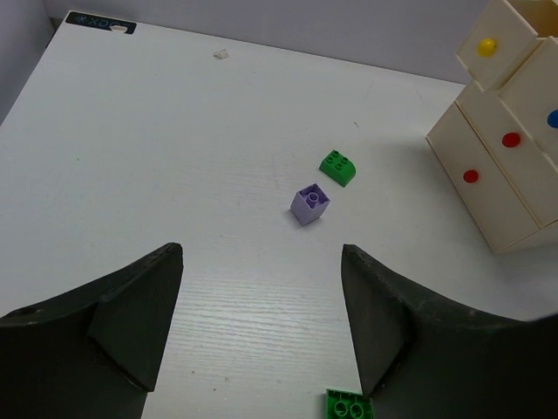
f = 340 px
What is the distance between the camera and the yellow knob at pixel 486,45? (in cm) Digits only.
38.4
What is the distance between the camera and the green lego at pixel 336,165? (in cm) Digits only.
49.0
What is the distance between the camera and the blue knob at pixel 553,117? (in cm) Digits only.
34.0
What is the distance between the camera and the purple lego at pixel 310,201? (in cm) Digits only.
42.4
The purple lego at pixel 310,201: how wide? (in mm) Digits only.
46
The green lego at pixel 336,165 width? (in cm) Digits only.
4.7
